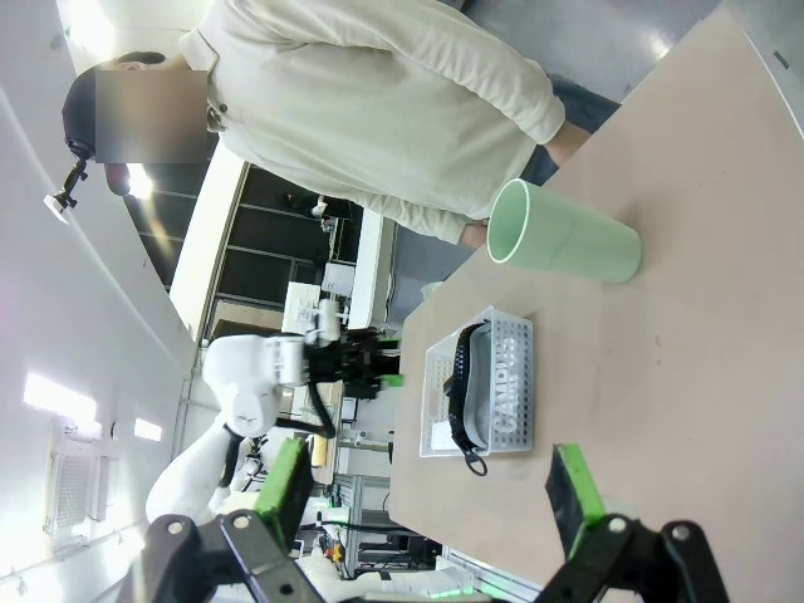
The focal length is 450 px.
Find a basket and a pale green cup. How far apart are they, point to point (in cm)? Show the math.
Basket: pixel (511, 332), depth ≈ 64.1 cm
Pale green cup: pixel (540, 231), depth ≈ 41.0 cm
Difference across the image ≈ 10.9 cm
Depth difference = 64.1 − 41.0 = 23.1 cm
Straight-line distance = √(difference across the image² + depth difference²) = √(10.9² + 23.1²) = 25.5 cm
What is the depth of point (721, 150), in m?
0.34
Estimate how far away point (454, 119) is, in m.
0.70
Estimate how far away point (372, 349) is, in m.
0.80
